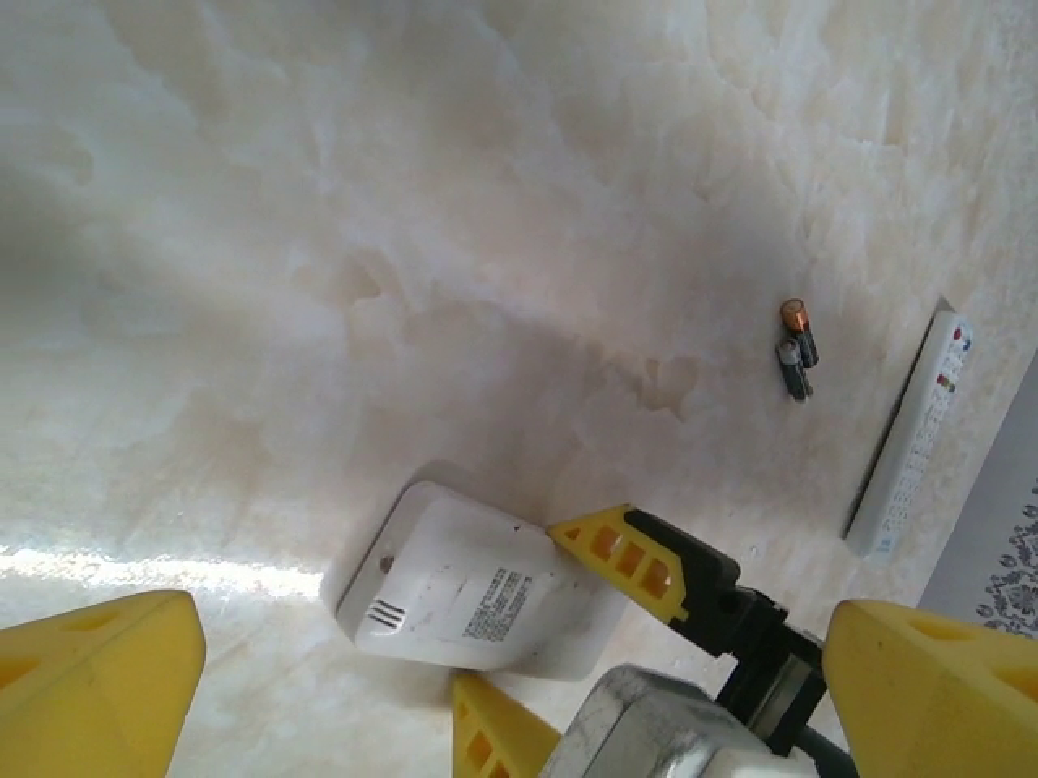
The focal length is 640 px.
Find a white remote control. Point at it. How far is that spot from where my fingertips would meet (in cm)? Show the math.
Where the fingertips would meet: pixel (513, 627), depth ≈ 9.4 cm
White remote control: pixel (884, 506), depth ≈ 43.7 cm
Forward = object depth − fingertip depth = 43.7 − 9.4 = 34.3 cm
Right of the fingertips ≈ 25.9 cm
Down from the fingertips ≈ 4.3 cm
Distance = √(forward² + right² + down²) = √(34.3² + 25.9² + 4.3²) = 43.2 cm
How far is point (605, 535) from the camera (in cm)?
22.3
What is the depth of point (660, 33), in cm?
20.7
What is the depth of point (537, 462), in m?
0.232
